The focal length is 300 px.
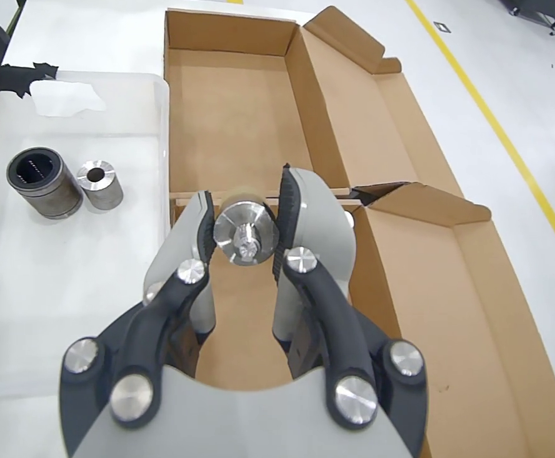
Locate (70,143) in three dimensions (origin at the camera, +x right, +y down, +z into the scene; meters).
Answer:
(-0.271, -0.110, 0.357)

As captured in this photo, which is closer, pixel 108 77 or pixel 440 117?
pixel 108 77

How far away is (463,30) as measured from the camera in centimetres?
206.9

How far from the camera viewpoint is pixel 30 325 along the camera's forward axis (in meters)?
0.285

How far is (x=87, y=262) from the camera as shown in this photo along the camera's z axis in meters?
0.318

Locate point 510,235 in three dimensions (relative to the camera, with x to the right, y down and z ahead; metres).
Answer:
(1.041, 0.030, 1.359)

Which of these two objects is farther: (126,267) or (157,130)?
(157,130)

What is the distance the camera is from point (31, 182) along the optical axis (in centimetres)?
29.1

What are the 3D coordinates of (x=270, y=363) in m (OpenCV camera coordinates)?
(-0.009, 0.141, 0.330)

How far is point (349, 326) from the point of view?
0.076 m

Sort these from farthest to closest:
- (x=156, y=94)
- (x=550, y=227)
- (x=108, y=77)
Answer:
(x=550, y=227)
(x=156, y=94)
(x=108, y=77)

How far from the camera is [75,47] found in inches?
16.23

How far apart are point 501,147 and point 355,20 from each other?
1.126 meters

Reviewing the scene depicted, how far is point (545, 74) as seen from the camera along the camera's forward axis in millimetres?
2202

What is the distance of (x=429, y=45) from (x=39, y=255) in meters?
2.315

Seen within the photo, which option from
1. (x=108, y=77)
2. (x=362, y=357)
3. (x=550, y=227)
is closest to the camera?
(x=362, y=357)

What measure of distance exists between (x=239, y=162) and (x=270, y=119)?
3.83 inches

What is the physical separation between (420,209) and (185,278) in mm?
368

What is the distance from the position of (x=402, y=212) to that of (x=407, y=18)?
2210 mm

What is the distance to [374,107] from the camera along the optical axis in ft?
1.657

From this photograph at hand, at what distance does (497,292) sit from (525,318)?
4.5cm

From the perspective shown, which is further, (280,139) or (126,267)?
(280,139)

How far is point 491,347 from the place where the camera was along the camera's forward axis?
16.03 inches
